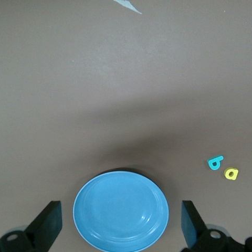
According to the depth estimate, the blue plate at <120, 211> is 17 inches from the camera.
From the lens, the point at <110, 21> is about 14 inches away.
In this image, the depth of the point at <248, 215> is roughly 17 inches.
